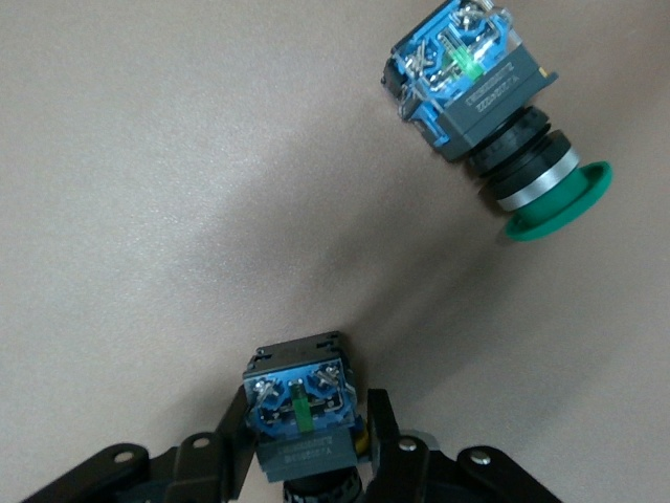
**Question:** For the spot at 23,250 and the spot at 508,438, which is farther from the camera? Answer in JSON.
**Answer:** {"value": "spot at 508,438"}

**Question:** Let me know the depth of the button at pixel 302,402. Report lengths in meters. Answer in JSON.
**Answer:** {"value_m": 0.132}

**Question:** In this picture, how far from the camera is the spot at 479,212? Report lengths in meters. Answer in JSON.
**Answer:** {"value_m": 0.160}

**Question:** How much deeper does the spot at 111,42 sit in the image than the spot at 205,480? Report lengths in meters. Answer in JSON.
**Answer:** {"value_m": 0.050}

**Question:** What is the distance between the camera and the spot at 202,133? Report lengths in meters. Answer in JSON.
**Answer:** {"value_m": 0.148}

**Question:** Camera distance of the spot at 436,307? Report lengths in meters. Answer in JSON.
**Answer:** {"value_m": 0.162}

**Question:** From the spot at 508,438, how far is the button at pixel 302,402? Report lengths in meters. Answer in JSON.
**Answer:** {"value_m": 0.097}

